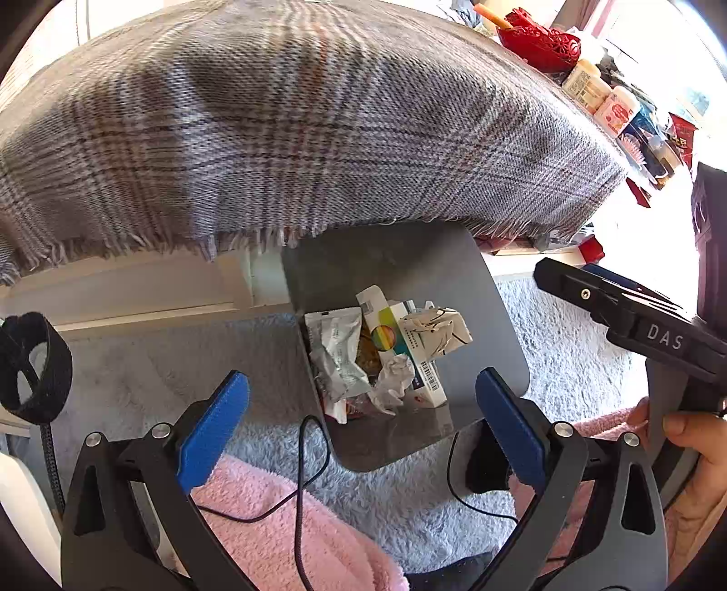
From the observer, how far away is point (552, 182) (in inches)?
8.75

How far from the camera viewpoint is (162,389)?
0.329 metres

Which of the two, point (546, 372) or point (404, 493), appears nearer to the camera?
point (404, 493)

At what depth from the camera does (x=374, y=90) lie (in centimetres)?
11.8

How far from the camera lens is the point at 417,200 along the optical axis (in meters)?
0.218

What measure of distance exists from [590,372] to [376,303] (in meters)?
0.658

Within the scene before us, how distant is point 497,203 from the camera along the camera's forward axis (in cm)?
24.5

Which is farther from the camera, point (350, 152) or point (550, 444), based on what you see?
point (350, 152)

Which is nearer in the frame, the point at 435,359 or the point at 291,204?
the point at 291,204

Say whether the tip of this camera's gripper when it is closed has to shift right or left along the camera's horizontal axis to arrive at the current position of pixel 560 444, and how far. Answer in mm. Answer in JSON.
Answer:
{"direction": "right", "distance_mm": 56}

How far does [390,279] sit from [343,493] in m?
0.322

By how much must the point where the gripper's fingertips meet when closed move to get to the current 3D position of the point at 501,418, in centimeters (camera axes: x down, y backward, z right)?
(1.0, 4.6, 5.0)

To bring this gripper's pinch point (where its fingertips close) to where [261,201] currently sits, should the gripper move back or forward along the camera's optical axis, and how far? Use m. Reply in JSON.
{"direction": "forward", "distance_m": 0.041}

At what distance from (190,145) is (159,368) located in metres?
0.373

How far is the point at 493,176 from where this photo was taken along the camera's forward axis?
20.4 centimetres

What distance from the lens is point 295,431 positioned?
0.363m

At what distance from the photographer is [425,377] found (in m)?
0.320

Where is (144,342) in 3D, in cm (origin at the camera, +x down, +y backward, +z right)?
(7.7, -34.2, -35.0)

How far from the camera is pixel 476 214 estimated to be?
25.8 centimetres

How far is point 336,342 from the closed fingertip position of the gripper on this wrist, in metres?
0.191

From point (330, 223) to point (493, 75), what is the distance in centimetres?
17.4

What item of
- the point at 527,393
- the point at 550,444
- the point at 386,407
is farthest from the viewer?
the point at 527,393

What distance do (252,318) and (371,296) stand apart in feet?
0.632

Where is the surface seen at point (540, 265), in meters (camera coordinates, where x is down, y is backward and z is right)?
(-0.016, -0.135, 0.099)

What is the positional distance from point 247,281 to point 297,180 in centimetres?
21.6

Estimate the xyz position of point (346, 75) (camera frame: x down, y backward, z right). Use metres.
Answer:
(-0.107, -0.107, -0.008)

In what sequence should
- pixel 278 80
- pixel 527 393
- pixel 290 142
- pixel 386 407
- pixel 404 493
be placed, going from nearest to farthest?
1. pixel 278 80
2. pixel 290 142
3. pixel 386 407
4. pixel 404 493
5. pixel 527 393
